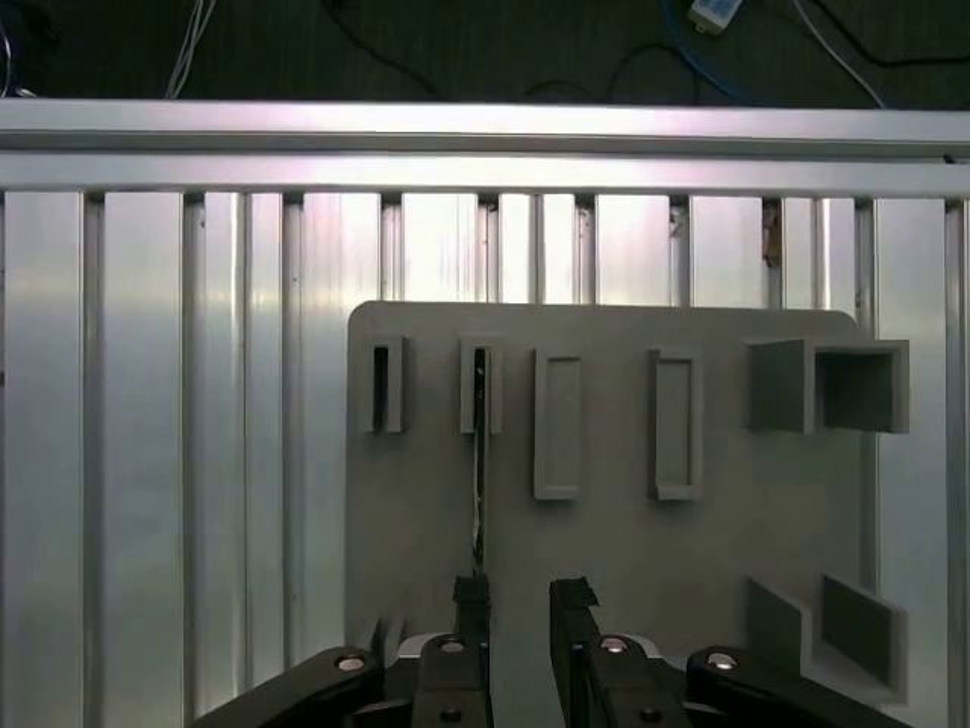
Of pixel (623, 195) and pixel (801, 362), pixel (623, 195) is lower.
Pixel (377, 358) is 22 mm above the table.
